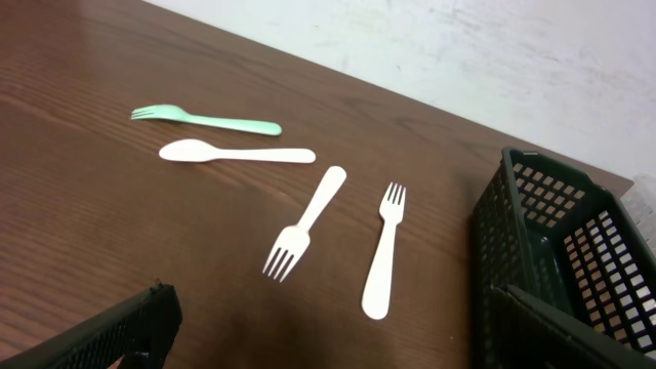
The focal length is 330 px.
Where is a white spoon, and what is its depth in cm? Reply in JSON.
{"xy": [186, 150], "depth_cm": 33.1}
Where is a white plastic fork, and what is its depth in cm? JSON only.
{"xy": [393, 204], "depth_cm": 36.5}
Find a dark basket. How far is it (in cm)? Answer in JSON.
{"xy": [559, 246], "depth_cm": 37.3}
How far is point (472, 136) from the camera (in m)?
0.548
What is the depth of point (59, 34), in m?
0.423
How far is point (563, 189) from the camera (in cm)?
35.6
